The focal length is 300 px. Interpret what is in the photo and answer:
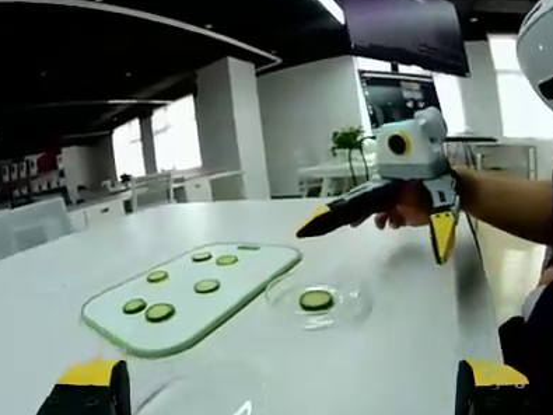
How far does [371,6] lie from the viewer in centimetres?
77.0

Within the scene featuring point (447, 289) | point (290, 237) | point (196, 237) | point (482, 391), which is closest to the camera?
point (482, 391)

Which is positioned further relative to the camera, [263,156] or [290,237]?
[263,156]

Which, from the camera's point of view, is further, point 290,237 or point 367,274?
point 290,237

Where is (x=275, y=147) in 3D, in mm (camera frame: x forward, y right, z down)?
(5308, -30, -1079)

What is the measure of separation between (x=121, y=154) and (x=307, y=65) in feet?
14.413

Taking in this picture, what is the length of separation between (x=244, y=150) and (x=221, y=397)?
448.0 cm

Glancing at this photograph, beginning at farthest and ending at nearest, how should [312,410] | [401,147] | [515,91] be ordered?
1. [515,91]
2. [401,147]
3. [312,410]

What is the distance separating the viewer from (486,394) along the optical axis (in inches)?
2.38

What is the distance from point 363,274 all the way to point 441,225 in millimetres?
132

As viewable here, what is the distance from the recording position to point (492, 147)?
11.219 feet

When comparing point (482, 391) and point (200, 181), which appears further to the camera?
point (200, 181)

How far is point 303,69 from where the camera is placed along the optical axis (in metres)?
4.801

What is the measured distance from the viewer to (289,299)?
0.989 feet

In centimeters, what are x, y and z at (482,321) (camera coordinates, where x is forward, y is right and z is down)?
(19.2, 17.3, 9.5)

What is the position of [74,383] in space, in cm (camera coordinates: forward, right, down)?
(6.8, -6.8, 5.6)

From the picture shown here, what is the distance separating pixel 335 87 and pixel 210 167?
2.454 m

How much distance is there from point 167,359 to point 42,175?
6.524 metres

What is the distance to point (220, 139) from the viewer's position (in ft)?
14.962

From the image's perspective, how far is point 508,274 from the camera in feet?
4.759

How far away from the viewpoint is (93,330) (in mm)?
259

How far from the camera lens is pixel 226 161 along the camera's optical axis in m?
4.594

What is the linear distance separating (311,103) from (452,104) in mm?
2350
